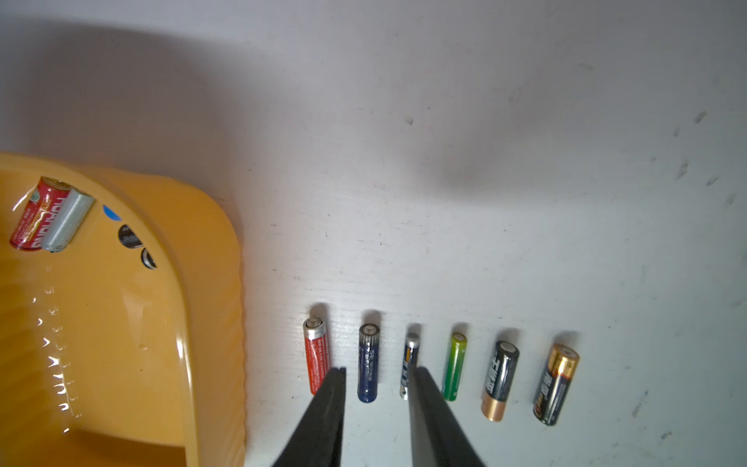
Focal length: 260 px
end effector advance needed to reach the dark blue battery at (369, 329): 6 centimetres.
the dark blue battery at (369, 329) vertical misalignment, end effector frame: 4 centimetres down.
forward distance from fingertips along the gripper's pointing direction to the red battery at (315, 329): 6 centimetres.
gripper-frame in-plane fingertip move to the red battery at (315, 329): 4 centimetres left; 3 centimetres down.
